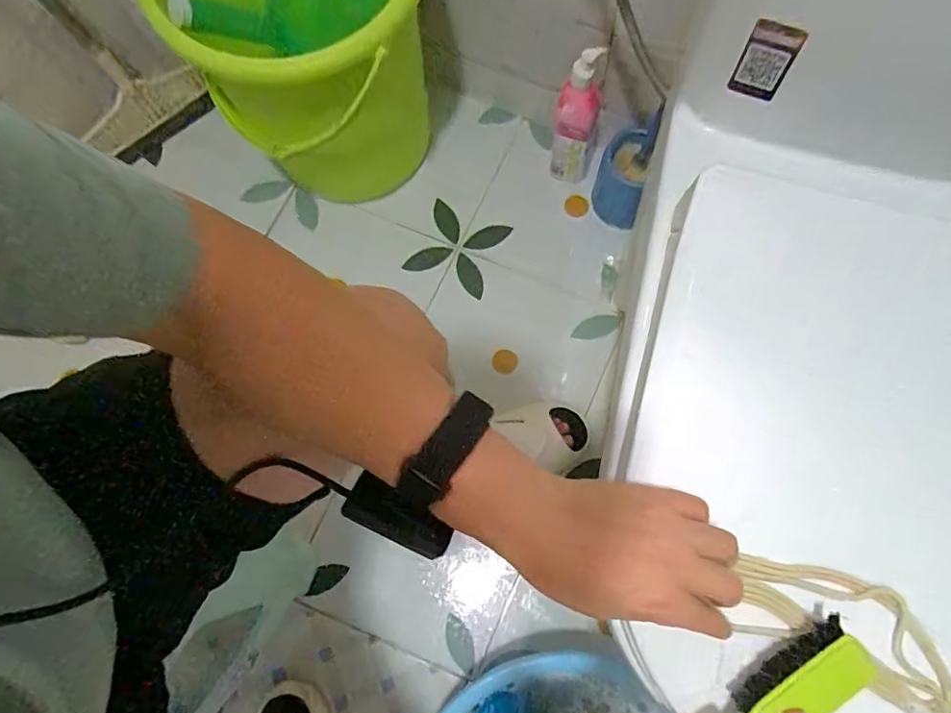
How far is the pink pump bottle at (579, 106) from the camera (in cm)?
78.9
